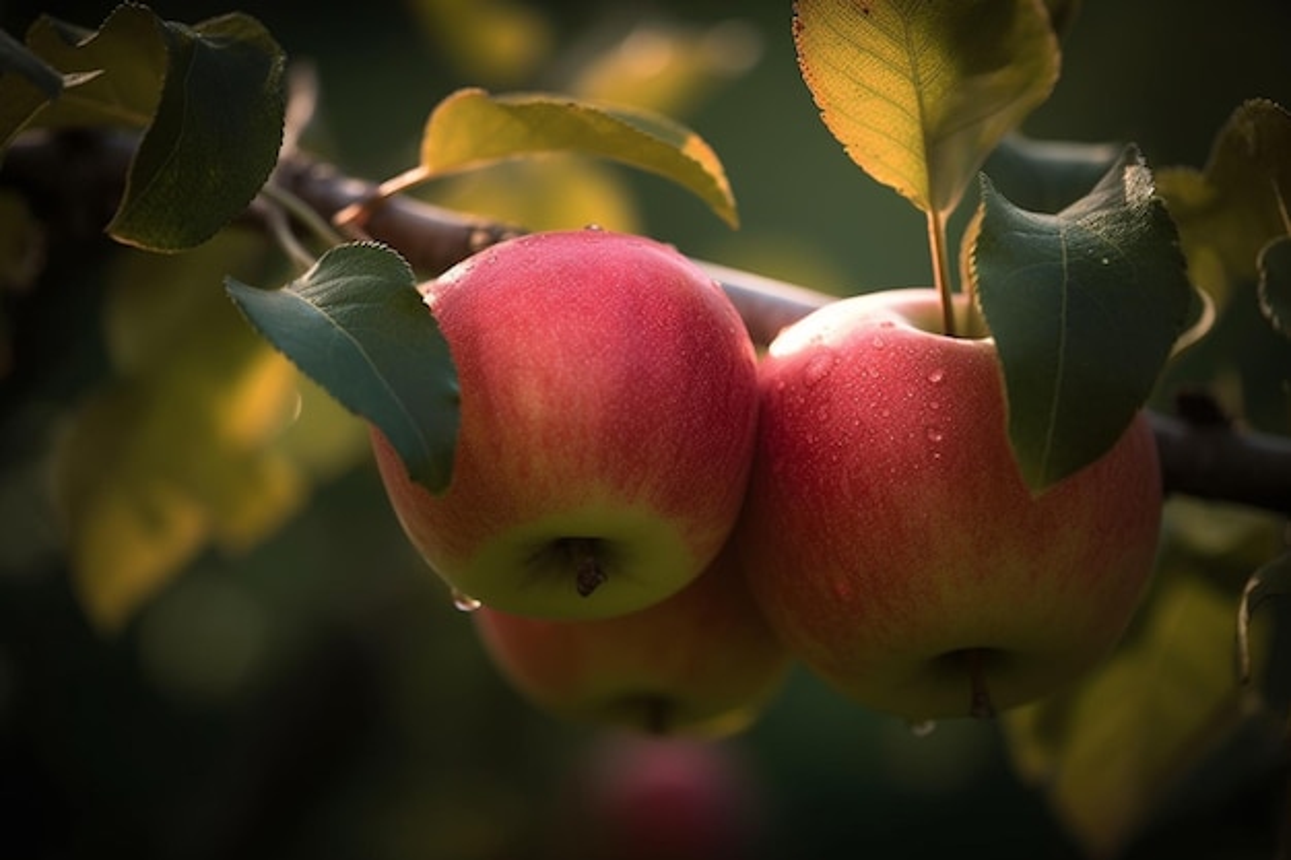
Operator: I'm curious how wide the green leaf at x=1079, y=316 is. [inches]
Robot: approximately 1.3 in
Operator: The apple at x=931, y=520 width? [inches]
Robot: approximately 3.0 in
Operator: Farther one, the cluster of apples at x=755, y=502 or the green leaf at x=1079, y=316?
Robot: the cluster of apples
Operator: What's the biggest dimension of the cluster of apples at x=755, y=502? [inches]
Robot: approximately 5.6 in
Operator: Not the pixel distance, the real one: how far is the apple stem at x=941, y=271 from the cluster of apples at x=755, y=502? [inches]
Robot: approximately 2.2 in
